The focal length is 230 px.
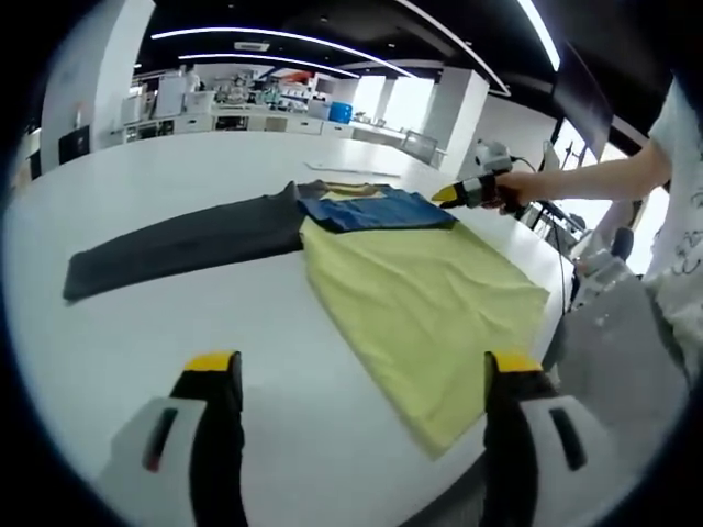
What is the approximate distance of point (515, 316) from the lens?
257 mm

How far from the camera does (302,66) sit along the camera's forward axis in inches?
192.07

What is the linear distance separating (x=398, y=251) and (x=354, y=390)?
0.643 feet

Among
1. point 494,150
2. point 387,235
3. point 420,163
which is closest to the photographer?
point 387,235

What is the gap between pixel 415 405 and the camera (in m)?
0.142

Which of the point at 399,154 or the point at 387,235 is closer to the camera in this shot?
the point at 387,235

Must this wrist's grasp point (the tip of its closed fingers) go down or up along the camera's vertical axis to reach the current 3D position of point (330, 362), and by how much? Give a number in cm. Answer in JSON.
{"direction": "down", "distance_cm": 2.8}

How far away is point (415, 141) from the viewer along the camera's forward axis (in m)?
2.890

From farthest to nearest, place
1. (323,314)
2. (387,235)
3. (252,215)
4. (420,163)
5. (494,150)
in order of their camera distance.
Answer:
(420,163), (494,150), (387,235), (252,215), (323,314)

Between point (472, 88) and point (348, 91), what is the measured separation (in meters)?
4.212

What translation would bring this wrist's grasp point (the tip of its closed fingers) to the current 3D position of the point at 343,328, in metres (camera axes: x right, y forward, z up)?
(-0.012, 0.063, -0.010)

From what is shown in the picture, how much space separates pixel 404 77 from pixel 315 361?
277.82 inches

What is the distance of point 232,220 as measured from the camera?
26.9cm

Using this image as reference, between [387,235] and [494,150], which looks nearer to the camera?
[387,235]

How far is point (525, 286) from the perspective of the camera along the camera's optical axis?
0.333 m

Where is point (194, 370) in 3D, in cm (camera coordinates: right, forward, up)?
(-7.1, 7.1, -4.9)

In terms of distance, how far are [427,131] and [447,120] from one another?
531 mm

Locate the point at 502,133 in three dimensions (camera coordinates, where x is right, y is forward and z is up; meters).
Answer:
(3.136, 3.895, 2.734)

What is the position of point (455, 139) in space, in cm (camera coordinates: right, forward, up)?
(185.6, 388.1, 229.8)

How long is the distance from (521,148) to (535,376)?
17.883 ft

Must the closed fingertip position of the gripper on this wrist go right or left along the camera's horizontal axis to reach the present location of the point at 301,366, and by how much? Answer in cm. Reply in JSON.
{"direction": "left", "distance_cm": 4.0}

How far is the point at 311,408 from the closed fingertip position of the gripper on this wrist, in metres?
0.057

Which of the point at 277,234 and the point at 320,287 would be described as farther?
the point at 277,234

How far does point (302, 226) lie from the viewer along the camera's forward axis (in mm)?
293

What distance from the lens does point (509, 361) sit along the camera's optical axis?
0.084m

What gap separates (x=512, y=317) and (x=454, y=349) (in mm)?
129

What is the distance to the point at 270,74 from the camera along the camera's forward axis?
180.18 inches
